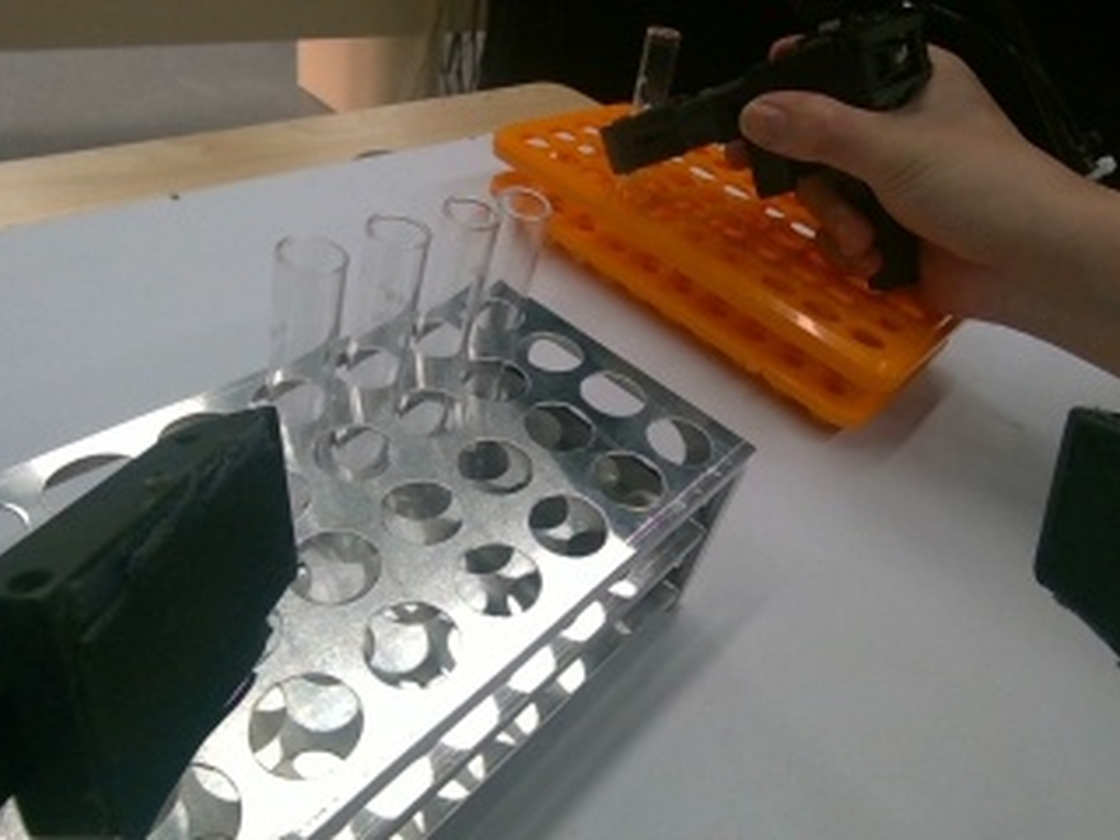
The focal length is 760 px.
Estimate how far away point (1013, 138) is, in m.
0.30
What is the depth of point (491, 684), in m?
0.15
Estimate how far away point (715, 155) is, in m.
0.44
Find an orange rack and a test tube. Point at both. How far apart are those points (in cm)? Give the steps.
Orange rack: pixel (701, 246), depth ≈ 35.5 cm
Test tube: pixel (376, 334), depth ≈ 19.3 cm
Gap in the image plane ≈ 12.3 cm
Depth gap = 35.5 − 19.3 = 16.2 cm
Straight-line distance = √(gap in the image plane² + depth gap²) = √(12.3² + 16.2²) = 20.3 cm
